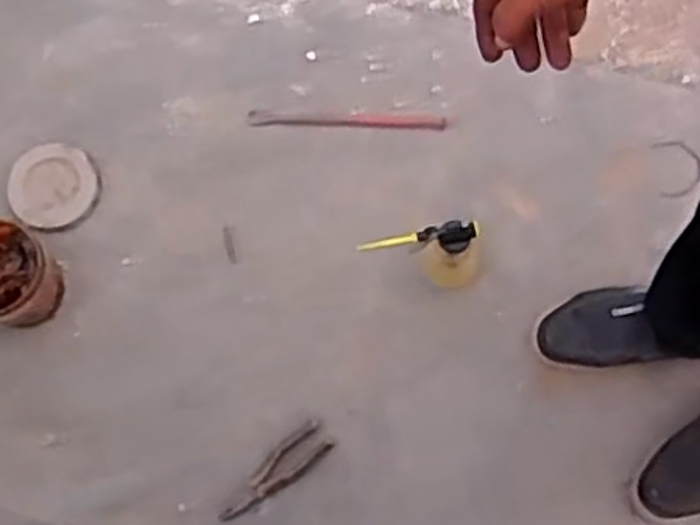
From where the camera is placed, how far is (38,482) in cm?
121.6

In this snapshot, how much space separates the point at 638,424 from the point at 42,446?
0.759 m

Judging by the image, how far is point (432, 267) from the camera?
1277 mm

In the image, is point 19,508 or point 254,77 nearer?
point 19,508

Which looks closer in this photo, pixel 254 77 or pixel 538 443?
pixel 538 443

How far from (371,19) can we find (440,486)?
664 millimetres

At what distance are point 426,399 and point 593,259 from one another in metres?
0.293

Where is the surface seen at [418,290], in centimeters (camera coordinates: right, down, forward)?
(9.3, 3.7, 127.2)

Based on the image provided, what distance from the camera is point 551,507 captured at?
47.34 inches

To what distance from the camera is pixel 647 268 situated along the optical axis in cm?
123.9

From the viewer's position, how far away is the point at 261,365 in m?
1.263

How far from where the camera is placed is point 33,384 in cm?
125.2

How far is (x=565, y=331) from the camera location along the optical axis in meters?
1.233

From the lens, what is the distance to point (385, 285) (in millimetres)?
1275

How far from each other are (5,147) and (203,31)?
0.323 m

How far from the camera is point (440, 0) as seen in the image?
1363 mm

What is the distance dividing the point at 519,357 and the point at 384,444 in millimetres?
210

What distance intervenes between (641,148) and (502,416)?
1.365 ft

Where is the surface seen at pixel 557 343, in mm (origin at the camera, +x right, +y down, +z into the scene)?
(272, 106, 1233)

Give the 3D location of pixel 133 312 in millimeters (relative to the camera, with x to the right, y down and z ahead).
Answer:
(-289, 66, 1279)
